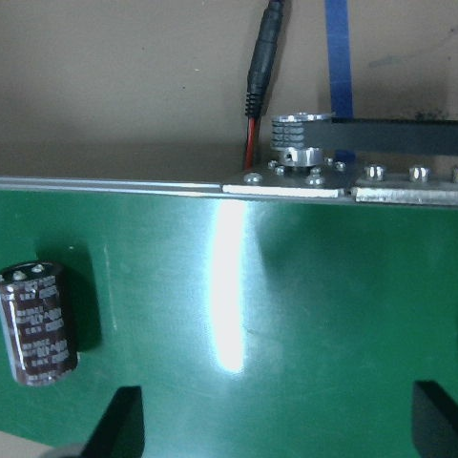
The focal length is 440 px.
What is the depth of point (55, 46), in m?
0.258
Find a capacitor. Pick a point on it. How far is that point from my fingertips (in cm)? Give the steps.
Where the fingertips would meet: at (275, 391), depth ≈ 16.0 cm
Capacitor: at (34, 309), depth ≈ 19.7 cm
Forward = object depth - fingertip depth = 19.7 - 16.0 = 3.7 cm
Right of the fingertips ≈ -10.5 cm
Down from the fingertips ≈ -2.3 cm
Distance = √(forward² + right² + down²) = √(3.7² + (-10.5)² + (-2.3)²) = 11.4 cm
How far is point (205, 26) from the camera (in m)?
0.225
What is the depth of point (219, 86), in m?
0.231
